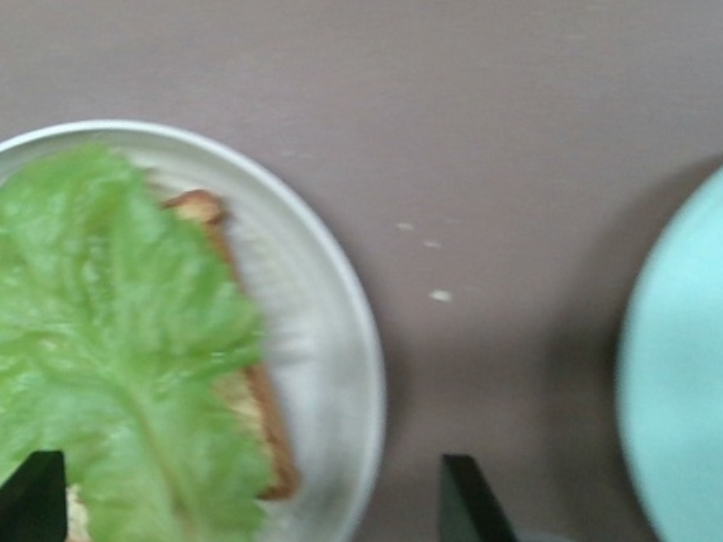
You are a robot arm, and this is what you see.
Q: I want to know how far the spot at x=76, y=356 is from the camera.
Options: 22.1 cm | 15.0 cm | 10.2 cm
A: 22.1 cm
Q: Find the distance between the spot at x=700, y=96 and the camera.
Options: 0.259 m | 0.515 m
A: 0.259 m
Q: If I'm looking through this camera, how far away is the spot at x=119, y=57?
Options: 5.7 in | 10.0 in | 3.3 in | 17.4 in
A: 10.0 in
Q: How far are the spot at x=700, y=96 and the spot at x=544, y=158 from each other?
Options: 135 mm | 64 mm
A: 64 mm
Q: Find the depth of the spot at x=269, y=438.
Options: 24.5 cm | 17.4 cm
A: 24.5 cm
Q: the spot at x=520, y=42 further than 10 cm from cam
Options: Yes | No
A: Yes
